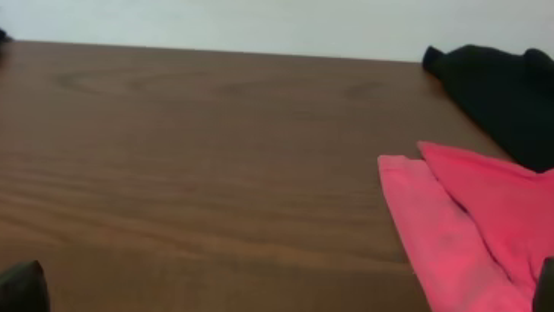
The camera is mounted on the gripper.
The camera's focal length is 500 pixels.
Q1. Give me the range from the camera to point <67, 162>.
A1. 43.0cm

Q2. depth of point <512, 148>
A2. 42.8cm

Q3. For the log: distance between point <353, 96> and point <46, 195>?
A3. 30.9cm

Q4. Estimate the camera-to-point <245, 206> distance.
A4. 38.3cm

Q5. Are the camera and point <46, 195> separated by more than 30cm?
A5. yes

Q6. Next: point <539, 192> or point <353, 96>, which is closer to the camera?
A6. point <539, 192>

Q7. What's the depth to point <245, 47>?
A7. 62.0cm

